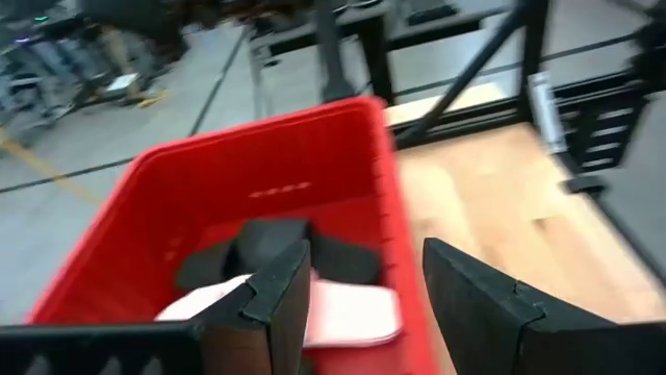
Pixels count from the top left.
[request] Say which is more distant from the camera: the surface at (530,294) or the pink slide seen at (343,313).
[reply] The pink slide seen at (343,313).
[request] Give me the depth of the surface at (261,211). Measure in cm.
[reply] 69.3 centimeters.
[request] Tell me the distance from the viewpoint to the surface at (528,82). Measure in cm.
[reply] 65.4 centimeters.
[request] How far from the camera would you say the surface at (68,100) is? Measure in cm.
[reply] 435.0 centimeters.
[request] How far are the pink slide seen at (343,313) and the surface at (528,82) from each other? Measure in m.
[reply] 0.561 meters.
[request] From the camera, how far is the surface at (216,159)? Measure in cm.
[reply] 60.3 centimeters.
